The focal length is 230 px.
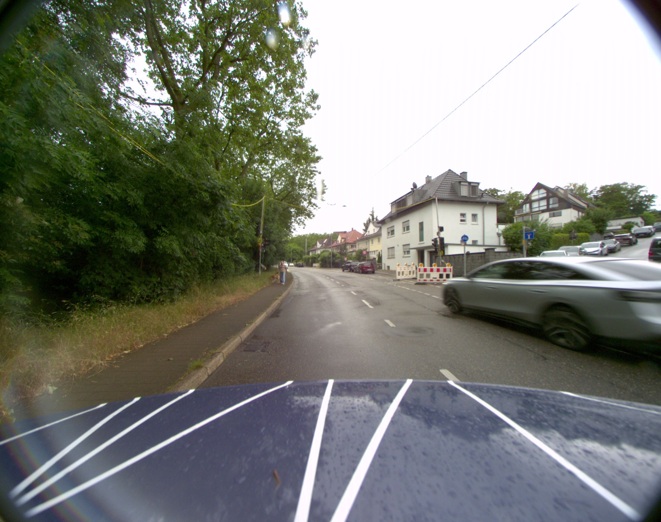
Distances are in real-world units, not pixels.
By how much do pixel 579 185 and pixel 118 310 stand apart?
120 metres

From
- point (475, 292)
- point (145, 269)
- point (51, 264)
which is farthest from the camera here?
point (145, 269)

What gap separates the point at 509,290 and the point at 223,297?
8.97 m

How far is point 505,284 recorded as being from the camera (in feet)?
16.5

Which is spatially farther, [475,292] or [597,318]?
[475,292]

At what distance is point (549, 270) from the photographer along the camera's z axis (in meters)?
4.17

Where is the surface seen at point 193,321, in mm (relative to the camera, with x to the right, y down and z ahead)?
(-3540, 1485, 5951)

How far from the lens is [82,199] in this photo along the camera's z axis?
404cm

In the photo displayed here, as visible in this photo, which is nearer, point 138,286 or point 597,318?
point 597,318

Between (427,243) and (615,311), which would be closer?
(615,311)

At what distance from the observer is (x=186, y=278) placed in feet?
24.0

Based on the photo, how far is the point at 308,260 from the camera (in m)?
76.7

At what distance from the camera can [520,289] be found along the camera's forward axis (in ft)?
15.2

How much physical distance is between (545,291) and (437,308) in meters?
4.04

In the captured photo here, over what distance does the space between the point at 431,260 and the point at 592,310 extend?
21035 millimetres

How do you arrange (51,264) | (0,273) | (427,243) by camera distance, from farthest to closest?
(427,243)
(51,264)
(0,273)

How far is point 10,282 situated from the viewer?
3.48 m

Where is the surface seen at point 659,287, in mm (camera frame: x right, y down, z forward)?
(4003, 298, 2840)

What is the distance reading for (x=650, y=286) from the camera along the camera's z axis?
287cm

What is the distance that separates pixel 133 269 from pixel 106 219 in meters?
2.78

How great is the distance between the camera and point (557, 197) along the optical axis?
5045 centimetres

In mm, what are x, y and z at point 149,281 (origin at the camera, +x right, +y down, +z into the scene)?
(-5162, 491, 6567)

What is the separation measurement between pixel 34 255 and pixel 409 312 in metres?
8.51
